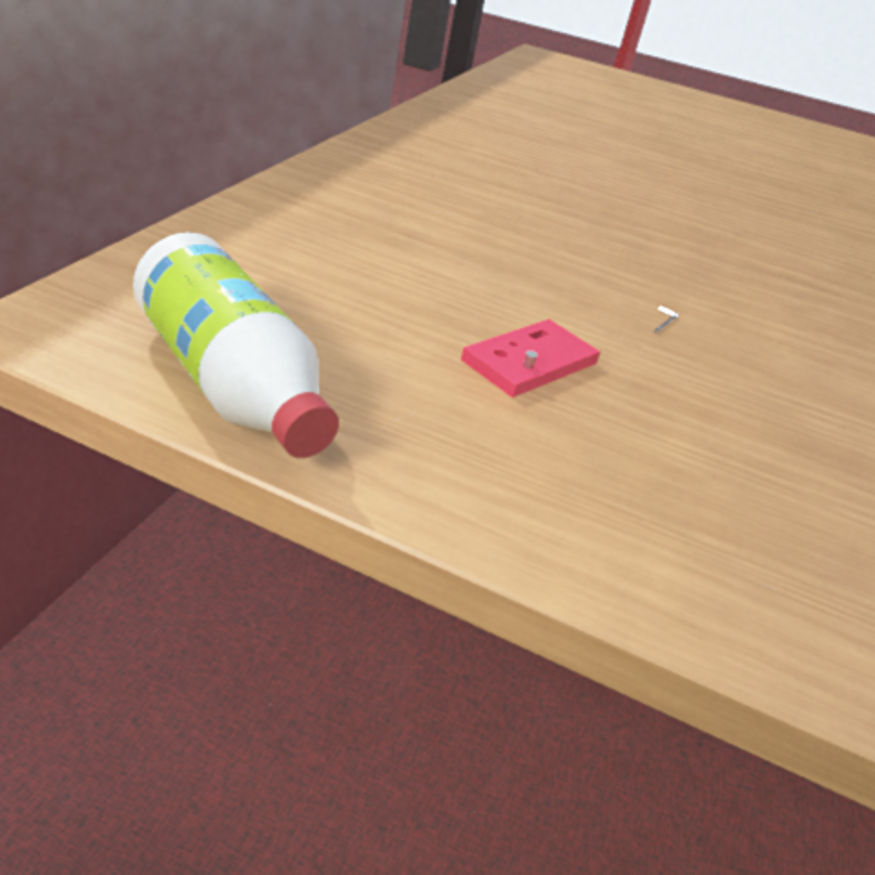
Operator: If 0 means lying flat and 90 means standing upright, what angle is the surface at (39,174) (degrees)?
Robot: 90
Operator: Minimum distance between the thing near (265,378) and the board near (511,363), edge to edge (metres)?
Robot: 0.116
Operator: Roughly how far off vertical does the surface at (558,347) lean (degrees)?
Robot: 90
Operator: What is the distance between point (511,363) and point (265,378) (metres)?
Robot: 0.177
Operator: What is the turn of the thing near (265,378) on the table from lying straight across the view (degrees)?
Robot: 54
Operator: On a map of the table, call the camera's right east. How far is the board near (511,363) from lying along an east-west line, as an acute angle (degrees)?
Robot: 42
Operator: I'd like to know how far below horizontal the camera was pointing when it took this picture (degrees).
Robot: 37
